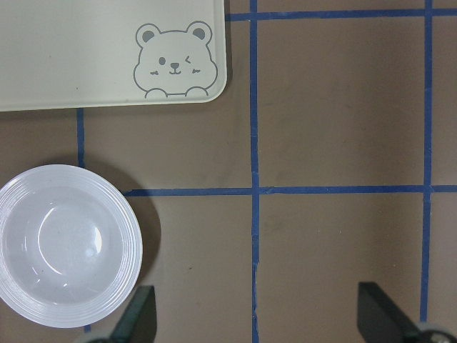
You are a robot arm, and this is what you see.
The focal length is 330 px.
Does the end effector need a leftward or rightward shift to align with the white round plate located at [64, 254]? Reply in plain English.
It's left for the white round plate.
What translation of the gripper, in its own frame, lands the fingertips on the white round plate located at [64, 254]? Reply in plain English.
It's 0.249 metres to the left, 0.094 metres down and 0.304 metres forward in the gripper's frame.
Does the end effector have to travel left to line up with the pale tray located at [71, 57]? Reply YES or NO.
YES
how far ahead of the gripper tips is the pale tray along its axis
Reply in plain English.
It's 0.318 metres.
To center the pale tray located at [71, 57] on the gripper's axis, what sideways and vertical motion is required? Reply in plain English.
Aligning the claw with the pale tray located at [71, 57] in the end effector's frame takes 0.231 metres to the left and 0.181 metres up.
